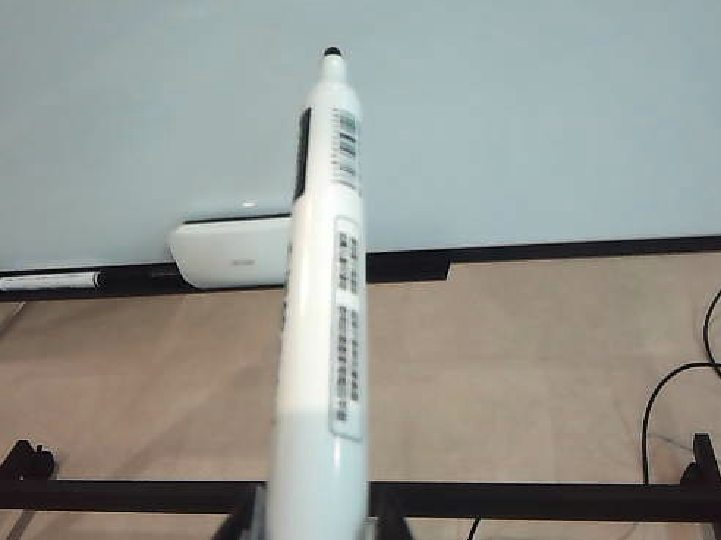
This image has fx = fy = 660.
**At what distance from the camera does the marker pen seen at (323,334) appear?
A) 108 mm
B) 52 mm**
A

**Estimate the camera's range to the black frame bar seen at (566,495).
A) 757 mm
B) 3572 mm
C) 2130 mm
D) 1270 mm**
A

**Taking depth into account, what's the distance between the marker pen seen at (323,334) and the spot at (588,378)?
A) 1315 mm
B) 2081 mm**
A

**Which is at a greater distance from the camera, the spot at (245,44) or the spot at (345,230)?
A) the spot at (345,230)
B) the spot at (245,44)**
B

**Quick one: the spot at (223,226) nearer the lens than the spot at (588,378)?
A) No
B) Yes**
B

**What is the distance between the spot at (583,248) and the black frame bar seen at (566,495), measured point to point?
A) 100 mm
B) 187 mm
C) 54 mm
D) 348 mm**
D

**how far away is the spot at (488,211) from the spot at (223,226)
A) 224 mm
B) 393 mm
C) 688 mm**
A

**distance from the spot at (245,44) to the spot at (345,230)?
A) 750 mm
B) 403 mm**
B

